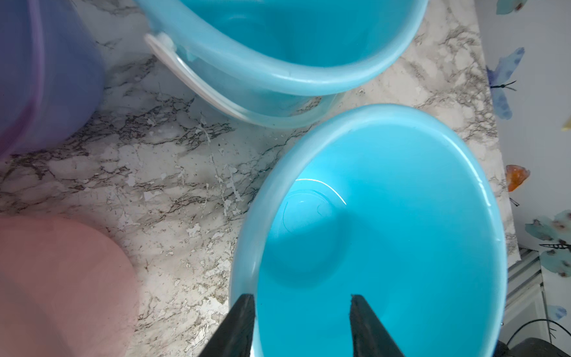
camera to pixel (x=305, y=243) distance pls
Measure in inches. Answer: The camera is 11.3 in from pixel (x=305, y=243).
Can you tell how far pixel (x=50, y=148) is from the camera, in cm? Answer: It's about 23.0 cm away.
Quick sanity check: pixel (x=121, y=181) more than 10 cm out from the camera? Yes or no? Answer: Yes
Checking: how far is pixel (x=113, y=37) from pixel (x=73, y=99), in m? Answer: About 0.117 m.
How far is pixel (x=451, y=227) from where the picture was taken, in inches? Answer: Estimated at 7.2 in.
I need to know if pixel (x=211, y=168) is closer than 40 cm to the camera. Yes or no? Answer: Yes
